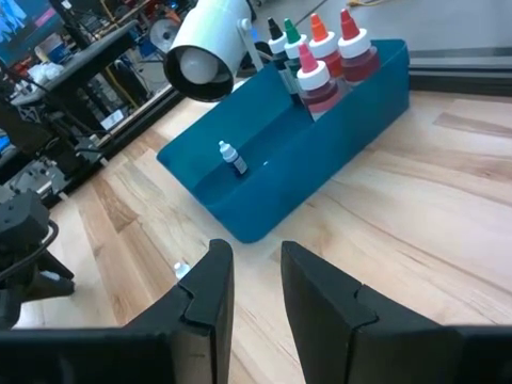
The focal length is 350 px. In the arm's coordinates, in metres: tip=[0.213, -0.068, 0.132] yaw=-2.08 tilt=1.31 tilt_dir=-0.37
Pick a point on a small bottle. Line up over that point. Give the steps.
Small bottle: pixel (362, 64)
Going straight down, the gripper lands: below the picture
Error right in the picture: about 0.097 m
Error up in the picture: about 0.253 m
Picture right, in the arm's axes = (cos(yaw), sin(yaw)) = (cos(-2.08), sin(-2.08)) = (-0.487, -0.873)
Picture up, in the arm's axes = (-sin(yaw), cos(yaw)) = (0.873, -0.487)
Move = error right * picture right + error up * picture up = 0.097 * (-0.487, -0.873) + 0.253 * (0.873, -0.487) = (0.174, -0.208) m
New position = tip + move = (0.213, -0.068) + (0.174, -0.208) = (0.387, -0.276) m
Distance to move = sqrt(0.174^2 + (-0.208)^2) = 0.271 m
Lined up already (within 0.02 m)? 0.271 >= 0.02, so no
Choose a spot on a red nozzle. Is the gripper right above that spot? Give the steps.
Red nozzle: pixel (349, 28)
Going straight down, the gripper lands: below the picture
Error right in the picture: about 0.097 m
Error up in the picture: about 0.267 m
Picture right, in the arm's axes = (cos(yaw), sin(yaw)) = (cos(-2.08), sin(-2.08)) = (-0.487, -0.873)
Picture up, in the arm's axes = (-sin(yaw), cos(yaw)) = (0.873, -0.487)
Move = error right * picture right + error up * picture up = 0.097 * (-0.487, -0.873) + 0.267 * (0.873, -0.487) = (0.186, -0.215) m
New position = tip + move = (0.213, -0.068) + (0.186, -0.215) = (0.399, -0.283) m
Distance to move = sqrt(0.186^2 + (-0.215)^2) = 0.284 m
Lined up (within 0.02 m)? 0.284 >= 0.02, so no
